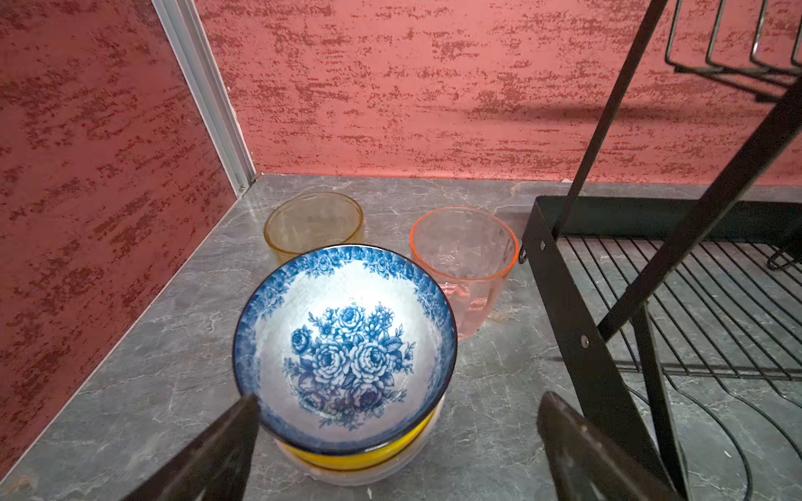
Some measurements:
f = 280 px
> State the lateral offset of the dish rack seen at (728, 314) with respect to the gripper tips. In mm, please. No need to be exact. Answer in JSON. Count right as positive.
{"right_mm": 311}
> my fingertips and the yellow bowl seen at (366, 460): how far apart (mm)? No need to be exact. Answer in JSON.
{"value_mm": 54}
> Relative to the gripper, how far over to the left or right is the blue-white floral bowl seen at (346, 335) (mm)? No need to be exact. Answer in JSON. Use signs: + is right.
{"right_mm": -34}
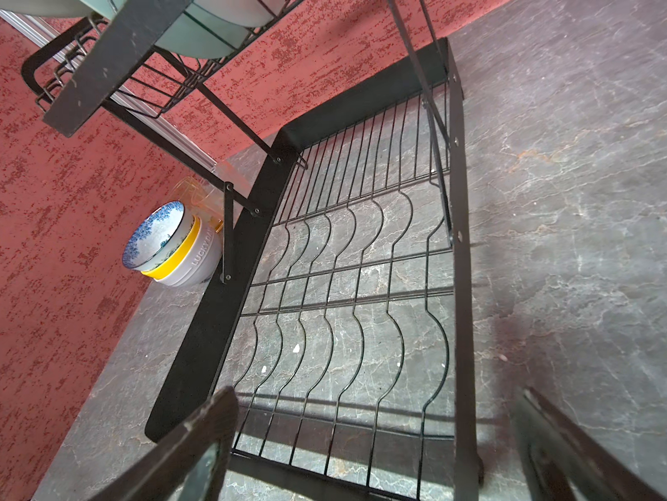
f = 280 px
> State the lateral offset of the yellow bowl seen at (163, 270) with respect to the gripper tips. In mm, please. No need to be exact. Answer in JSON. Use signs: + is right.
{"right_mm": -305}
> my fingertips and the dish rack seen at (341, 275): how far apart (mm)? No need to be exact. Answer in JSON.
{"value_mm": 224}
